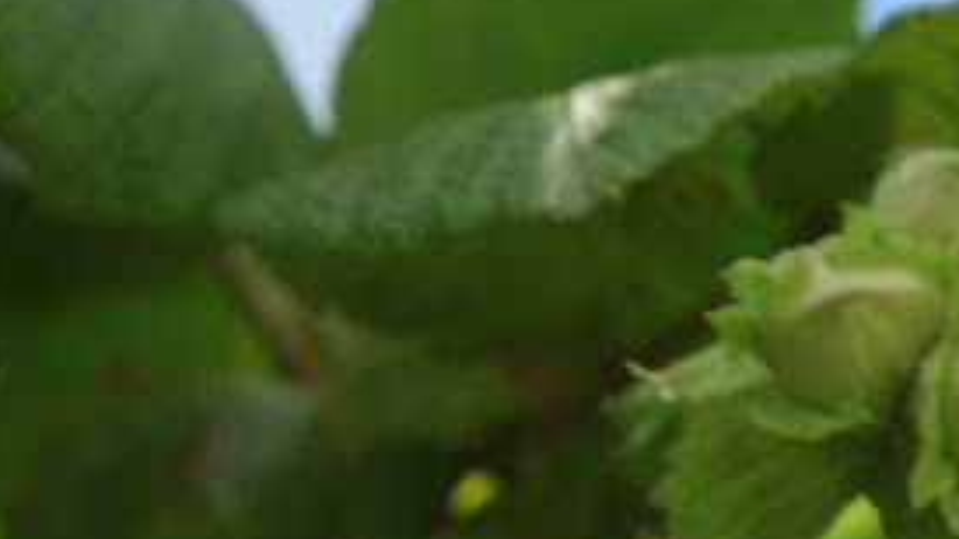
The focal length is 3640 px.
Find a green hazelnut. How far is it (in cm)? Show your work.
Position in the image: (852, 334)
Opposite edges: (771, 365), (943, 295)
Span in the image = √((943 − 771)² + (365 − 295)²) = 186 px
Real span ≈ 1.7 cm
Depth = focal length × real span / span in the image = 3640 × 1.7 / 186 = 33.3 cm
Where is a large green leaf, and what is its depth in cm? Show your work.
Position in the image: (547, 208)
Opposite edges: (232, 229), (827, 75)
Span in the image = √((827 − 232)² + (229 − 75)²) = 615 px
Real span ≈ 6.6 cm
Depth = focal length × real span / span in the image = 3640 × 6.6 / 615 = 39.1 cm
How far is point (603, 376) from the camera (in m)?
0.449
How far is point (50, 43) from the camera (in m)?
0.399
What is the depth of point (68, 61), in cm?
40.1
